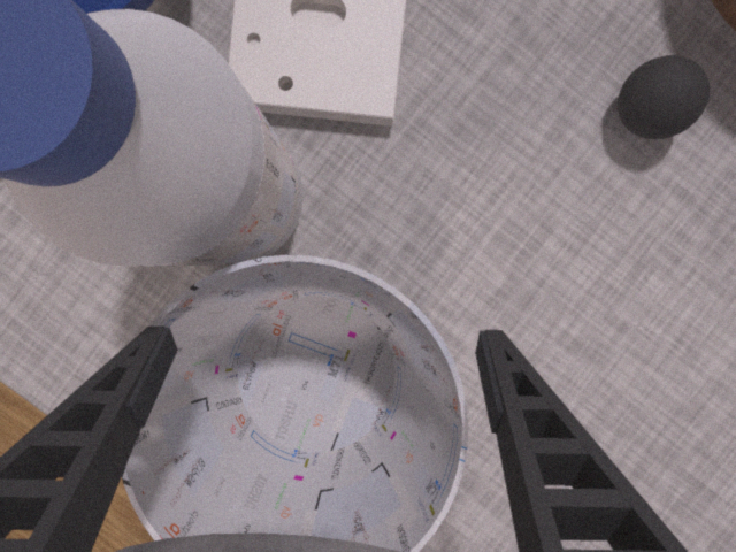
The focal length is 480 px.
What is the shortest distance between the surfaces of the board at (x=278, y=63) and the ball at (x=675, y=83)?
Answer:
86 mm.
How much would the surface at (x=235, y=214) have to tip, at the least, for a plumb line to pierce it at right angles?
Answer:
89 degrees.
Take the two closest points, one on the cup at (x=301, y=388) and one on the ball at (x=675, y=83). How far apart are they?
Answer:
116 mm.
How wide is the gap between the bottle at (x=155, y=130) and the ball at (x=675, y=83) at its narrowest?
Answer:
127 mm.
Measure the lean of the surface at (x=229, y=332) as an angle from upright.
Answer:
15 degrees.
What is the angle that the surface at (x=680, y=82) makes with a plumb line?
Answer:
80 degrees.
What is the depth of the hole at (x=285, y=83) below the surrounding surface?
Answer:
7 mm.
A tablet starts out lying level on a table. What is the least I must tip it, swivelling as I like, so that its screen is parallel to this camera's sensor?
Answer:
2 degrees.
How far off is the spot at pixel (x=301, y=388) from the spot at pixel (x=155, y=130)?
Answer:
129 mm.
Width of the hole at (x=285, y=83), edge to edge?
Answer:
6 mm.
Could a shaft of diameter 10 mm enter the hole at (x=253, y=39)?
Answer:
No.
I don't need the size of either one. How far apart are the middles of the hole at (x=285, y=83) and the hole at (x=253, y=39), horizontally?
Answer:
21 mm.
